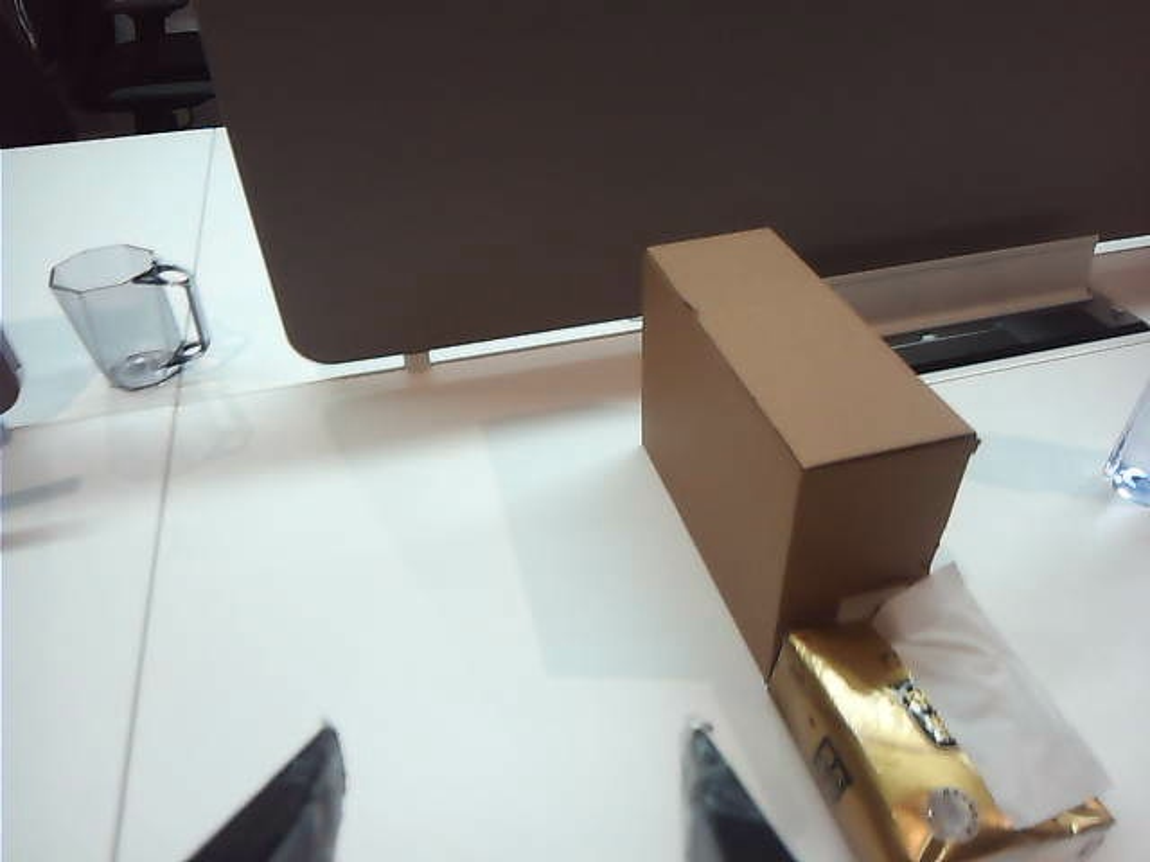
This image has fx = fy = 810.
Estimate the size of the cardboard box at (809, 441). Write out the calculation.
Real size ≈ 25.0 cm
Opposite edges: (705, 239), (884, 587)
Apparent size = √((884 - 705)² + (587 - 239)²) = 391 px
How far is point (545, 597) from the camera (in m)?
0.534
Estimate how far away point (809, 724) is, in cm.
42.2
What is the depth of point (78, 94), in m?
2.477
